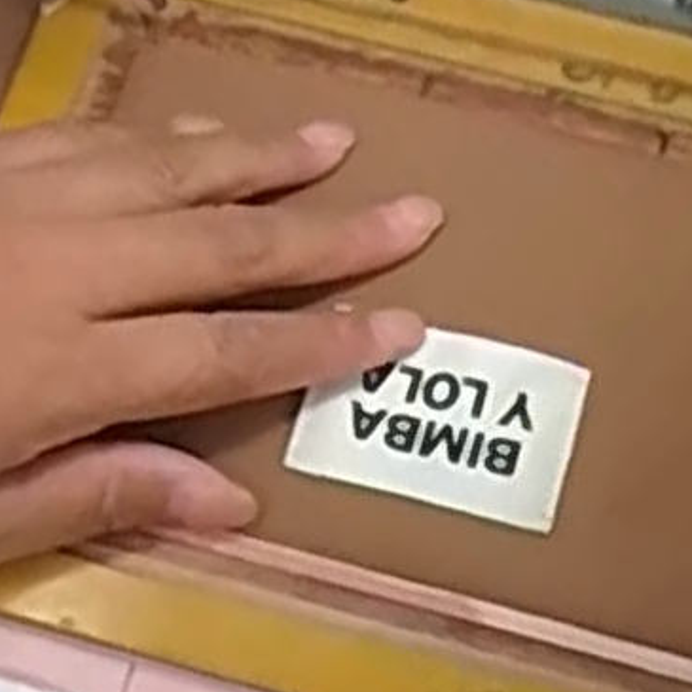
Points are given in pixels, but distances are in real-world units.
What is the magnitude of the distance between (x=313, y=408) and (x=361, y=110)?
0.244 ft

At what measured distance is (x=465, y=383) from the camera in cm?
31.7

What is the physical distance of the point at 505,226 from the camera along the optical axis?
336 mm

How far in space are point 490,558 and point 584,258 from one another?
0.244 feet

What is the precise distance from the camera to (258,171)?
0.32m

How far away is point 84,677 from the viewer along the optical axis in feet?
0.98

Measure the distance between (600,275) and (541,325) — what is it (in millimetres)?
18

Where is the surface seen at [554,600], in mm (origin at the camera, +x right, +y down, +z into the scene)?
(43, 52, 296)

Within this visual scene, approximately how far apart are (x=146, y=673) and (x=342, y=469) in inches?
2.30

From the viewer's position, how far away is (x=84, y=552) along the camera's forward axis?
11.91 inches

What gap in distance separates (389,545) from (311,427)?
30 mm

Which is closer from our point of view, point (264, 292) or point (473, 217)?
point (264, 292)

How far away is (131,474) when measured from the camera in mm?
293

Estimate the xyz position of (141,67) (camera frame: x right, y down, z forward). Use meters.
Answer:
(-0.047, -0.064, 0.353)

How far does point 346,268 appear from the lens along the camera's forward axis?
0.32 metres

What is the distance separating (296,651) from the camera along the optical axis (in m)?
0.30

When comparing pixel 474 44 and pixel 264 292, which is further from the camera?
pixel 474 44

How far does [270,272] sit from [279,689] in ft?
0.28

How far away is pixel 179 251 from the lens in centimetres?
29.8

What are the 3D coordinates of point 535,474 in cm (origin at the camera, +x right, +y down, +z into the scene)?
(4.0, 2.7, 30.8)

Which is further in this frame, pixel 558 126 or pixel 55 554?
pixel 558 126
